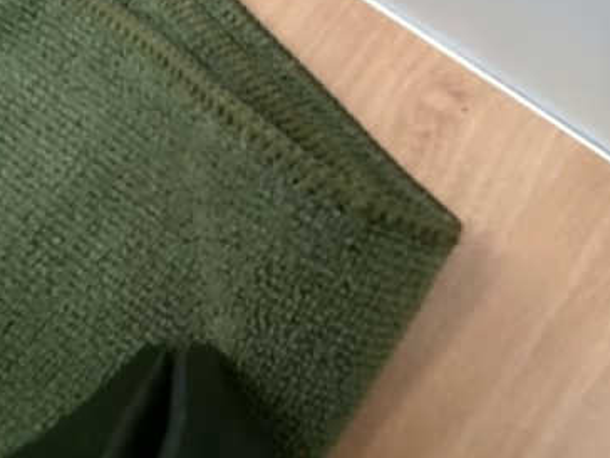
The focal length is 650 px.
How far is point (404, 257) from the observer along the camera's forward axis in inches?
4.61

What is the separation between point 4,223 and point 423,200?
0.270 feet

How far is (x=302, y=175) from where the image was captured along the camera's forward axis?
0.118 metres

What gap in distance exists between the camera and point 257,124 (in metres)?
0.121

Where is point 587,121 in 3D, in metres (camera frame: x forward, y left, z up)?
(0.131, -0.055, 0.021)

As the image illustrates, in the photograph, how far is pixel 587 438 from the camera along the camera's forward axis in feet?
0.397

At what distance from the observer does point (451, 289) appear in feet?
0.422

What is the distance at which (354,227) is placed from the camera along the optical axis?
116mm

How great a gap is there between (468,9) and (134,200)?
81 millimetres

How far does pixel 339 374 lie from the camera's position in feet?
0.373

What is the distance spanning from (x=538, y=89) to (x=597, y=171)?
20mm

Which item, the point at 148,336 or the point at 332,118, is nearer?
the point at 148,336

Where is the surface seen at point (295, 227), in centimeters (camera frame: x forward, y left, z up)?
(11.6, 0.2, 0.0)

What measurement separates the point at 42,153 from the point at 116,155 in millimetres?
15

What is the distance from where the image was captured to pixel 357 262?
11.5cm

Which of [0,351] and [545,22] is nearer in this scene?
[0,351]

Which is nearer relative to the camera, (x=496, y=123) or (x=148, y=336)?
(x=148, y=336)

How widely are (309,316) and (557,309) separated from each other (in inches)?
1.90

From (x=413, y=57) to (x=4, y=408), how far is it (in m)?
0.107

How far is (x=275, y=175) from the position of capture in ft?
0.389

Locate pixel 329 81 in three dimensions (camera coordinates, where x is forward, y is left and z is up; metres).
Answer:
(0.142, -0.005, 0.032)
